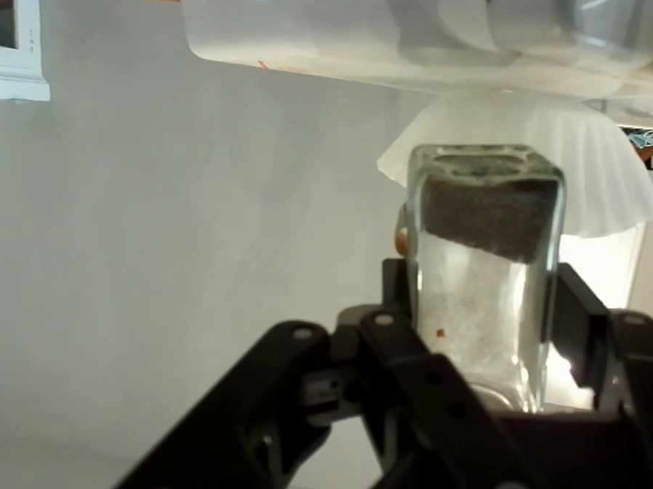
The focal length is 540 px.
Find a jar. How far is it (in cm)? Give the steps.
Location: (489, 275)
Endpoints: (407, 265), (552, 280)
Apparent size = √((552 − 407)² + (280 − 265)²) = 146 px
Real size ≈ 4.0 cm
Distance = focal length × real size / apparent size = 540 × 4.0 / 146 = 14.8 cm
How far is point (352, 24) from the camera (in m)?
0.17
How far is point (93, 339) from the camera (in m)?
2.12
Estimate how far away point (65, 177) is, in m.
1.98
